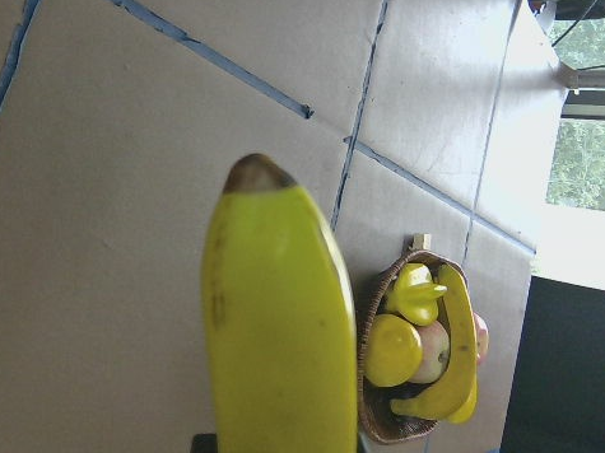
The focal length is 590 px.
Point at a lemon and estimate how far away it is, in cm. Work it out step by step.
Pixel: (395, 348)
Opposite edges: (393, 316), (393, 384)
Apparent span = 384 − 316 = 68 px
Actual span ≈ 7.1 cm
Distance from the camera = focal length × actual span / apparent span = 590 × 7.1 / 68 = 61.6 cm
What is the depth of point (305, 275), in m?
0.122
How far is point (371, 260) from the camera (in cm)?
71.0
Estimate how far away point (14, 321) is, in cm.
37.2
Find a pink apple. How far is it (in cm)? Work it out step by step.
Pixel: (434, 339)
Opposite edges: (427, 381), (436, 321)
Apparent span = √((436 − 427)² + (381 − 321)²) = 61 px
Actual span ≈ 6.9 cm
Distance from the camera = focal length × actual span / apparent span = 590 × 6.9 / 61 = 66.7 cm
